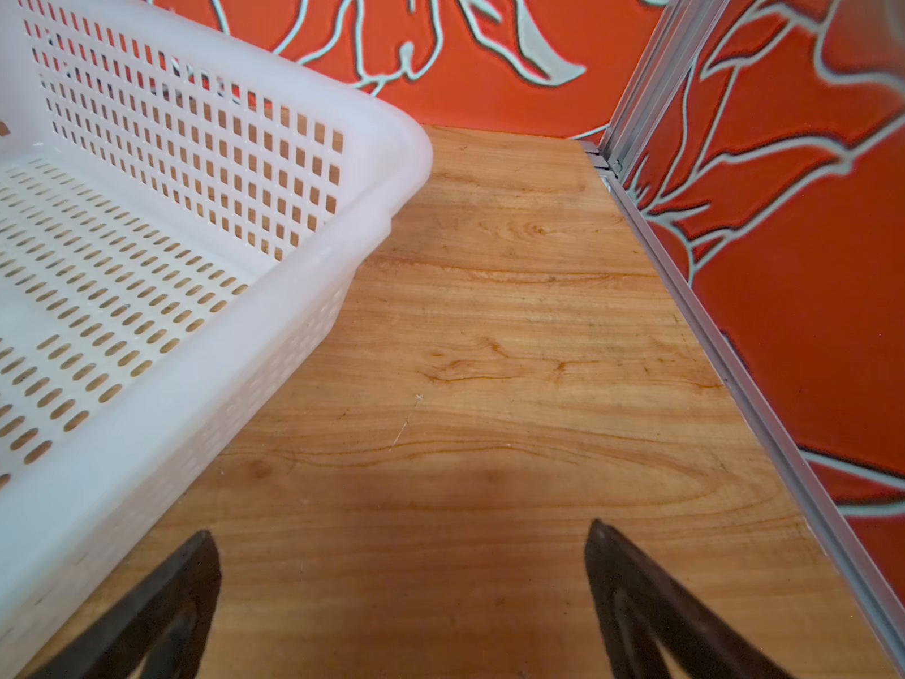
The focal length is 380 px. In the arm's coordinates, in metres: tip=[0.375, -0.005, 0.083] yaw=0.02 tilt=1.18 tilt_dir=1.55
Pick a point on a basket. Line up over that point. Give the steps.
Basket: pixel (138, 194)
Spot straight below the gripper: (385, 599)
Offset right in the image ≈ -0.178 m
Offset up in the image ≈ 0.208 m
Image right, in the arm's axes = (cos(yaw), sin(yaw)) = (cos(0.02), sin(0.02)) = (1.000, 0.020)
Image up, in the arm's axes = (-sin(yaw), cos(yaw)) = (-0.020, 1.000)
Move = offset right · image right + offset up · image up = -0.178 · (1.000, 0.020) + 0.208 · (-0.020, 1.000) = (-0.182, 0.204) m
Goal = tip + move = (0.375, -0.005) + (-0.182, 0.204) = (0.193, 0.199) m
Distance to move = √((-0.182)² + 0.204²) = 0.273 m
Lined up to begin with (within 0.02 m)? 0.273 ≥ 0.02, so no
